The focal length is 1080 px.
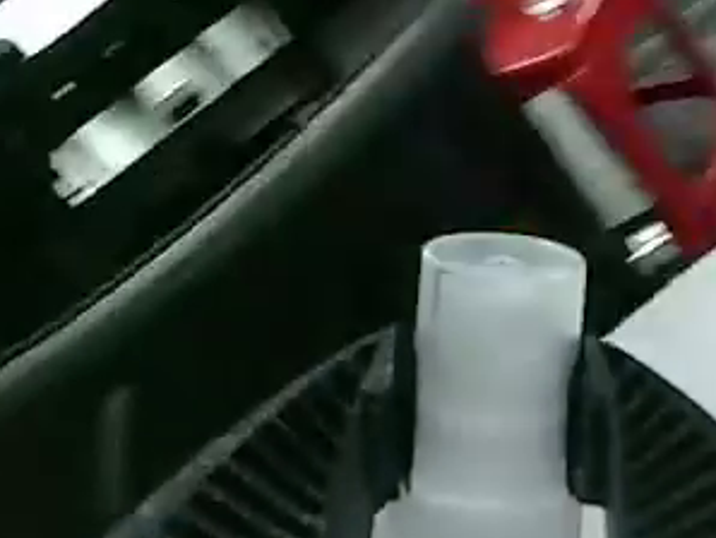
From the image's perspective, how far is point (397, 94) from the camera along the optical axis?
0.56 m

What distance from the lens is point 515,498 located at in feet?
0.45

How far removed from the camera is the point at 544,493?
0.14 metres

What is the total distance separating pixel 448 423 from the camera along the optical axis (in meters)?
0.14

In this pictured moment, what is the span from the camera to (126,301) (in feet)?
1.89

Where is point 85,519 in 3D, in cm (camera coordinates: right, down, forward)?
(-15.6, 14.6, 67.6)

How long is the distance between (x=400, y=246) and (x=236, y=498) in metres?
0.53

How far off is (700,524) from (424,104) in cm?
49.3

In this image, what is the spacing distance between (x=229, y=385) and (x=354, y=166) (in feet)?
0.51

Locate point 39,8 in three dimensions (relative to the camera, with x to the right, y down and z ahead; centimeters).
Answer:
(-42.2, -35.2, 152.1)

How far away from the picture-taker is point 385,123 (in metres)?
0.57

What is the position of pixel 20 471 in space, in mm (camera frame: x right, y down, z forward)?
(-177, 107, 622)

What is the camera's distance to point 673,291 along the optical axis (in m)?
0.53

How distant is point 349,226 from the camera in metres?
0.61

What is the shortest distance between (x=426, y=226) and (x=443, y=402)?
491mm

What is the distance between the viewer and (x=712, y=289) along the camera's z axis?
51.7 cm
